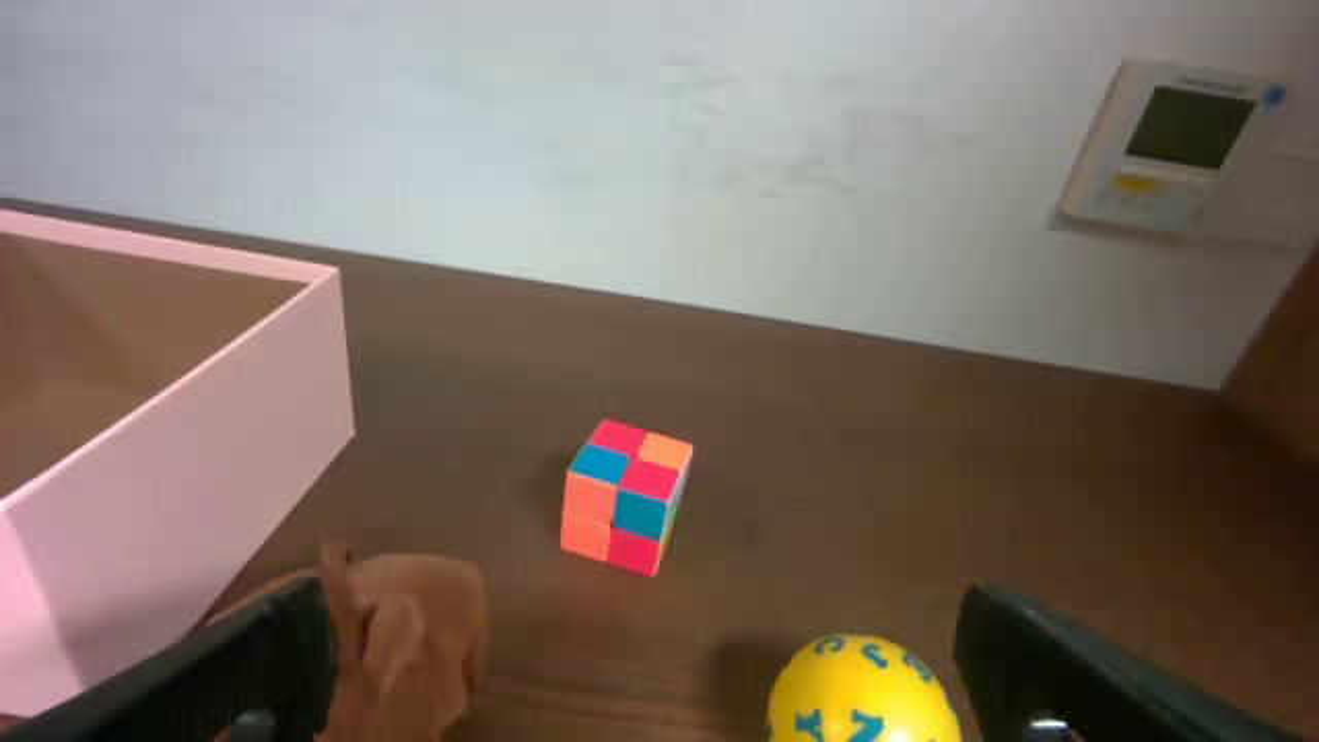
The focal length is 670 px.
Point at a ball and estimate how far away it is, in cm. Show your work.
Location: (868, 697)
Endpoints: (771, 688), (942, 688)
Span in the image = 942 − 771 = 171 px
Real span ≈ 5.8 cm
Distance from the camera = focal length × real span / span in the image = 670 × 5.8 / 171 = 22.7 cm
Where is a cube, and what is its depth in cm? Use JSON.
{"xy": [627, 493], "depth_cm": 30.5}
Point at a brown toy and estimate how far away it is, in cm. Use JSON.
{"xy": [413, 629], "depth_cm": 21.6}
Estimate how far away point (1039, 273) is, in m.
0.58
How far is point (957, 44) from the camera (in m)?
0.50
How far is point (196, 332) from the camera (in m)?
0.36
